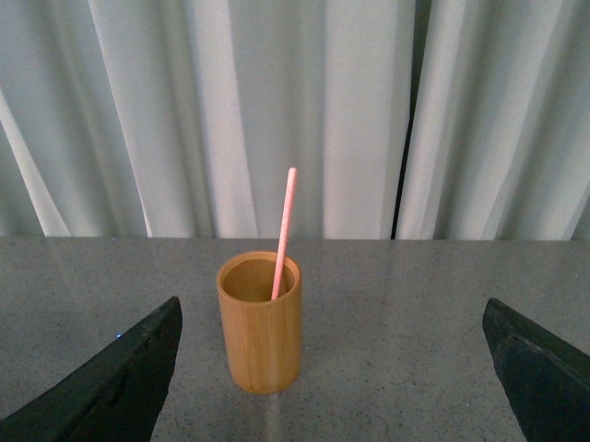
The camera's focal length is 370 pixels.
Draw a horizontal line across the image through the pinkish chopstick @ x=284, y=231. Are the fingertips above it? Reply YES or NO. NO
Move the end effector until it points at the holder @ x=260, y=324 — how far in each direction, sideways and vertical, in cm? 4.0 centimetres left / 17.2 centimetres down
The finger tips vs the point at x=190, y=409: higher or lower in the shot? higher
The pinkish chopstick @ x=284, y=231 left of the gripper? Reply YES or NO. YES
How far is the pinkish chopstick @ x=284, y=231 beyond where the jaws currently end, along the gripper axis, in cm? ~23.9 centimetres
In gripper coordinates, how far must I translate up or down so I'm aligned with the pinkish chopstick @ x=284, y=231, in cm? 11.9 centimetres down
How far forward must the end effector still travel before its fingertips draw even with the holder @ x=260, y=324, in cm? ~16.4 centimetres
